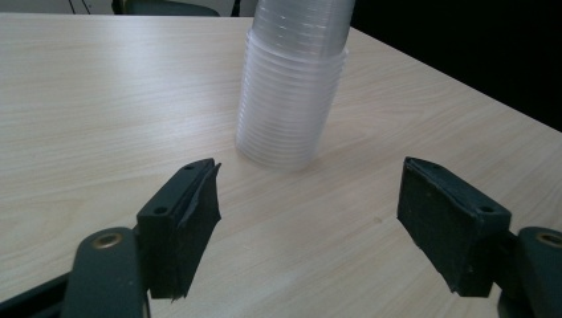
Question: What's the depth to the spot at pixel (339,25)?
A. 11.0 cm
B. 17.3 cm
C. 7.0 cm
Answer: B

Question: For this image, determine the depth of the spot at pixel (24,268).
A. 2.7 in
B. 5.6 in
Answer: B

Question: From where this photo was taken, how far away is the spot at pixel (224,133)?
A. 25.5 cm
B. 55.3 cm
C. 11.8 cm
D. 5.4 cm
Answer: A

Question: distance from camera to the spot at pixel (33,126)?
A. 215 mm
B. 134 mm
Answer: A

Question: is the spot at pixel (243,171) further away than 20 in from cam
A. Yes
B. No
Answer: B

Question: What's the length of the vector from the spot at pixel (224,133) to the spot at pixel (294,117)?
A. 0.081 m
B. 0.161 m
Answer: A

